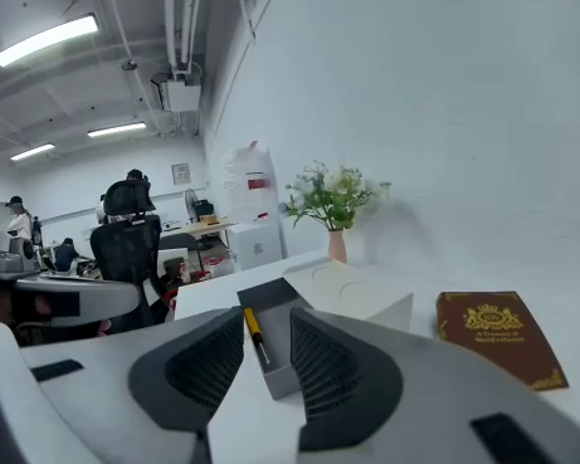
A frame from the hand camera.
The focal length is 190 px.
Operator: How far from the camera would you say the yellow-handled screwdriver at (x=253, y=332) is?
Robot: Looks like 33.2cm.
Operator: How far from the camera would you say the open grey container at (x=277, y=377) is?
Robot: Looks like 20.9cm.
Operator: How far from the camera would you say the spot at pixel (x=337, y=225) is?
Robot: Looks like 56.7cm.
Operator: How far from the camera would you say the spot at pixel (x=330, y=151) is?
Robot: Looks like 69.2cm.
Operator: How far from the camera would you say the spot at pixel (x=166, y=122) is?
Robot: Looks like 375.1cm.
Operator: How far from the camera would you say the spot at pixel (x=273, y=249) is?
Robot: Looks like 124.4cm.
